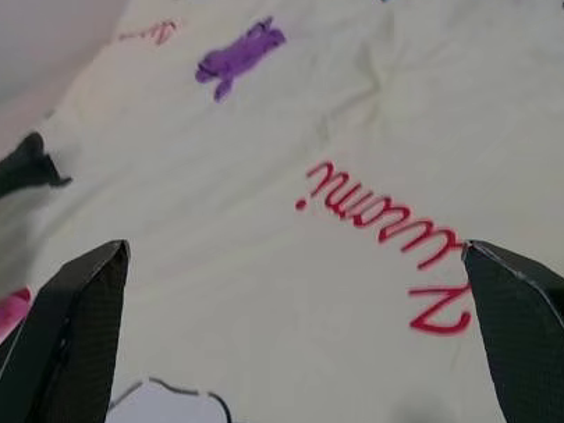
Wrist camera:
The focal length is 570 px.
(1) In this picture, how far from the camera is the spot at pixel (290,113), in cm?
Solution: ~37.3 centimetres
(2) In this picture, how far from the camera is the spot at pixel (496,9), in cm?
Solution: ~32.4 centimetres
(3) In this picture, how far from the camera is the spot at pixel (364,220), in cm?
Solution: ~26.6 centimetres
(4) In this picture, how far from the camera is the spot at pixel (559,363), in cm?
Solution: ~8.1 centimetres
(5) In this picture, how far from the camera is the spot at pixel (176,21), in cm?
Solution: ~67.9 centimetres
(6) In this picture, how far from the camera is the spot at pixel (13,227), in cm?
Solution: ~47.3 centimetres
